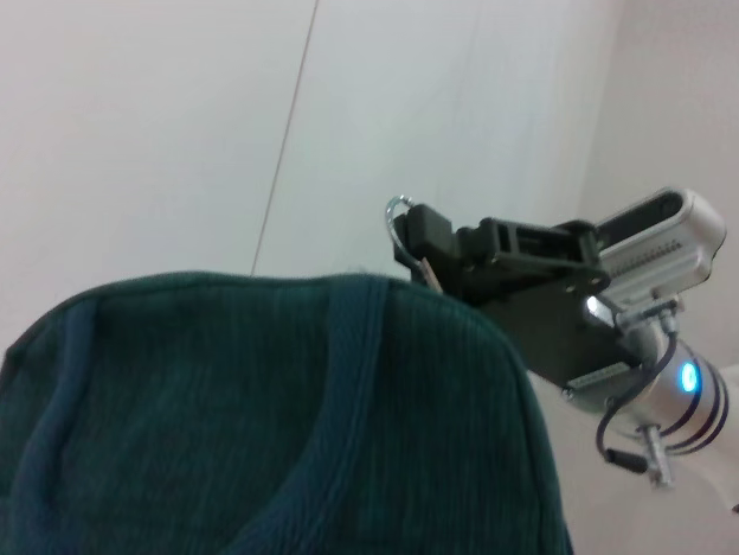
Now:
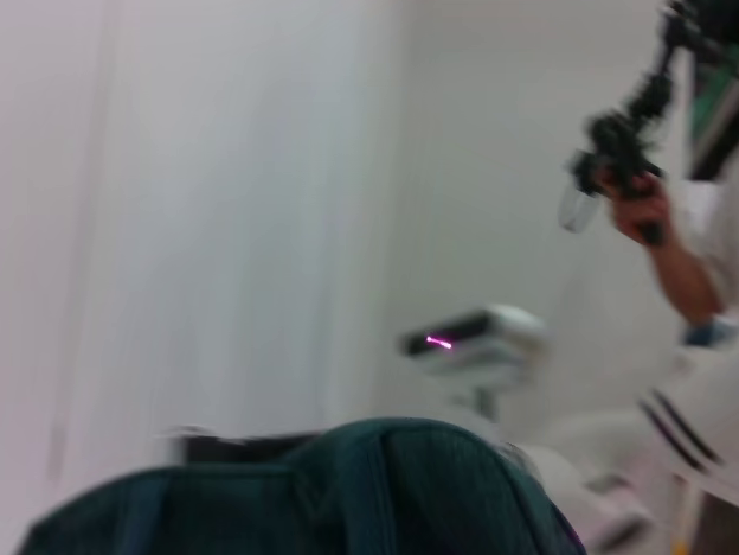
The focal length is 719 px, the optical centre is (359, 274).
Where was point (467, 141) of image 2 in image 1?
[664, 108]
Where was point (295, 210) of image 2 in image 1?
[469, 163]
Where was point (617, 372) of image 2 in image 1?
out of view
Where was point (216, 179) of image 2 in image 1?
[392, 120]
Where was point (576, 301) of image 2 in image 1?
out of view
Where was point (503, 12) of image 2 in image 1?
out of view
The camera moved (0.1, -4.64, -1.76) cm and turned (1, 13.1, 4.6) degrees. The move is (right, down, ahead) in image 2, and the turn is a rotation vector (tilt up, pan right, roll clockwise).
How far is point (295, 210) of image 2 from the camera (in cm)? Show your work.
Same point in image 1: (469, 163)
Lens distortion: small
With the camera's turn undone = (469, 163) rotated by (-1, -13.1, -4.6) degrees = (295, 175)
Disparity in y = 175 - 210 = -35 px
Pixels from centre = 175 - 274 = -99 px
Depth = (focal length · move down - pixels from centre · move ahead) / disparity = (719 · (-4.64) - (-99) · (-1.76)) / (-35) = (-3336.16 - 174.24) / (-35) = -3510.4 / (-35) = 100.3 cm
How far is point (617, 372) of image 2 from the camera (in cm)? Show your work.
Same point in image 1: out of view, so can't triangulate
Depth by eye ≈ 138.1 cm
